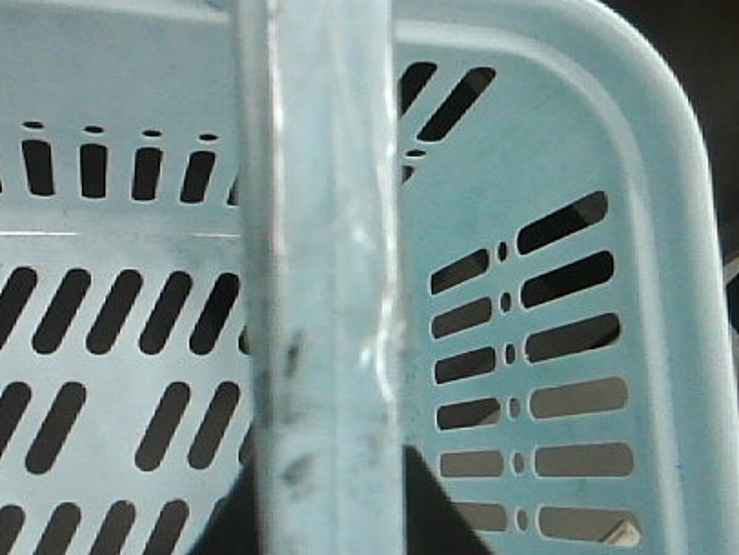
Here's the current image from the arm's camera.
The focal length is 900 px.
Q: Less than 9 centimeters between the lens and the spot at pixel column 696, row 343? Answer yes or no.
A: No.
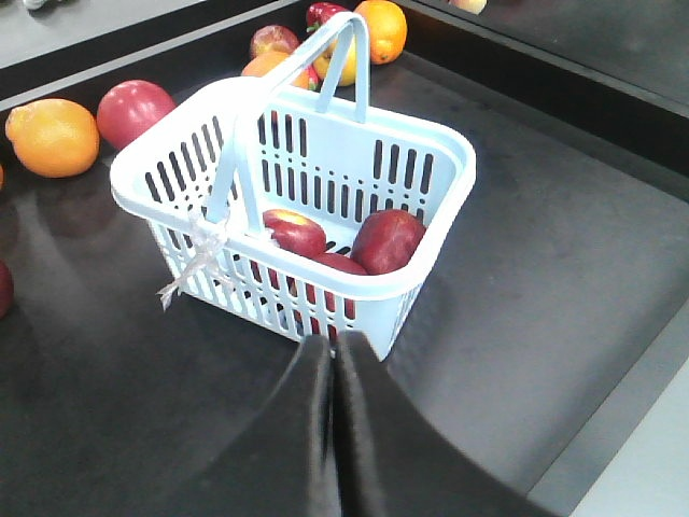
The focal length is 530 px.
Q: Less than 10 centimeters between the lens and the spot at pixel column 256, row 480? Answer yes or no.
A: Yes.
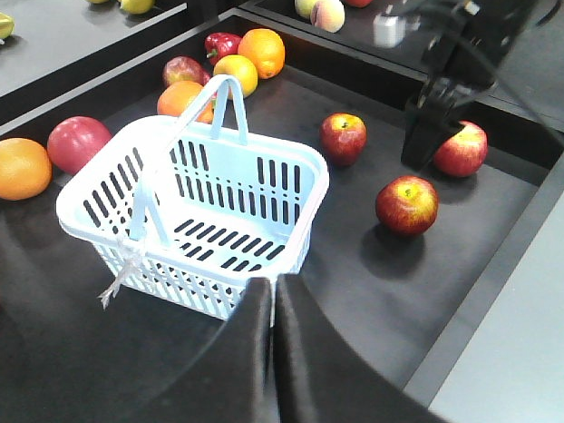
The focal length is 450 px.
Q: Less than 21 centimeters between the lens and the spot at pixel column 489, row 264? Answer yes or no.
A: No.
